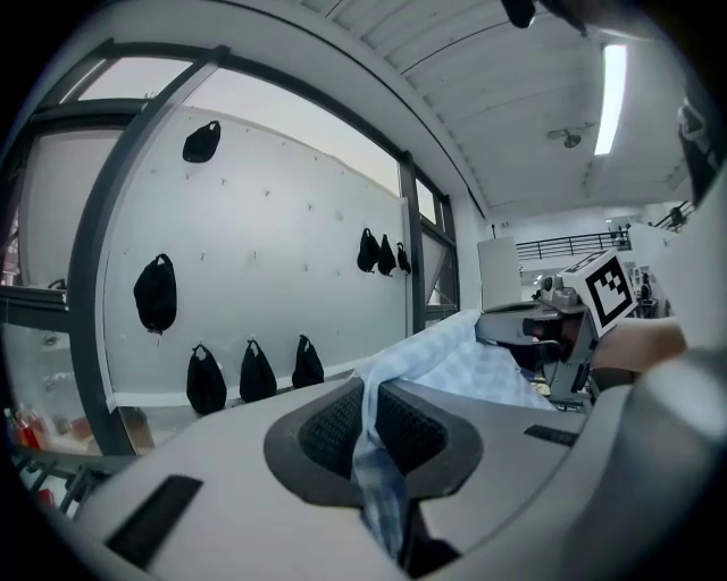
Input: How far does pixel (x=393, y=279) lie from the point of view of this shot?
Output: It's about 115.2cm away.
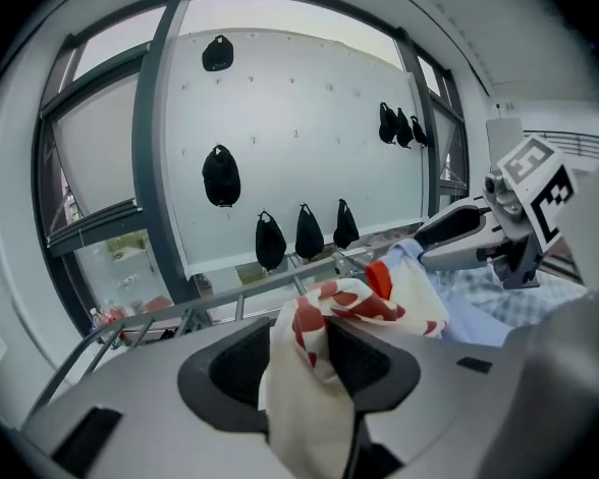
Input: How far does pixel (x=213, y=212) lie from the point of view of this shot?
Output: It's about 59.6cm away.
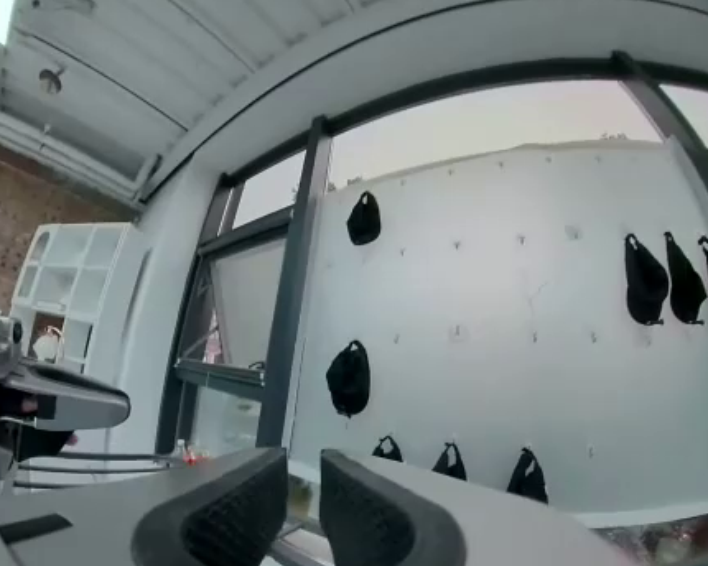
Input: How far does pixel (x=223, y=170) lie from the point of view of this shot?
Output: It's about 177.6cm away.
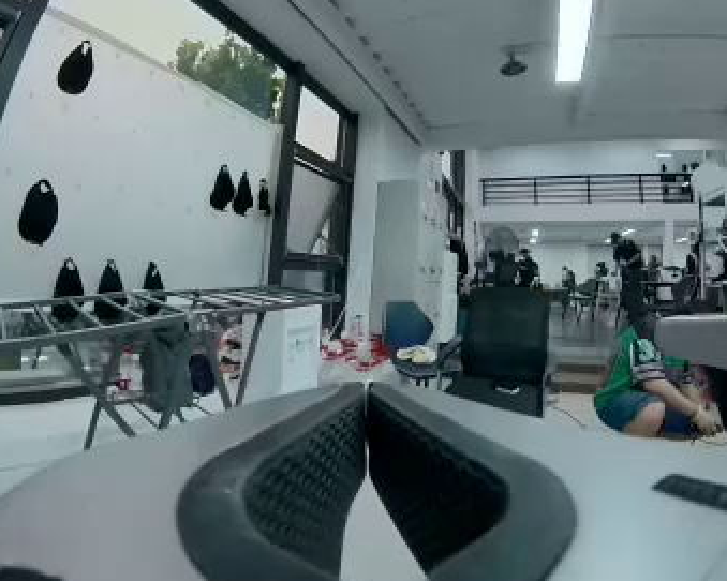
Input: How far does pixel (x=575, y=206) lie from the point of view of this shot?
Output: It's about 653.8cm away.
